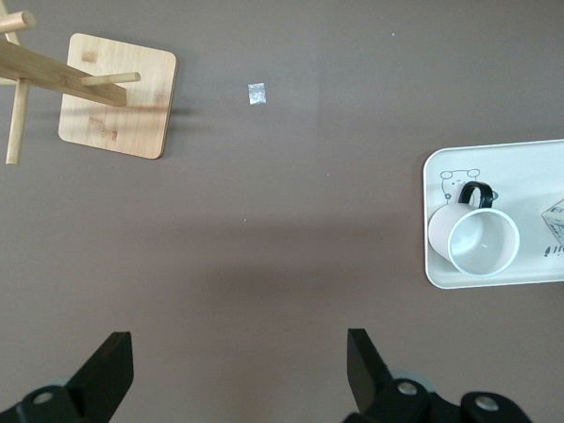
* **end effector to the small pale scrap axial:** 39.2 cm
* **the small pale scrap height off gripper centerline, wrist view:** 19.1 cm up
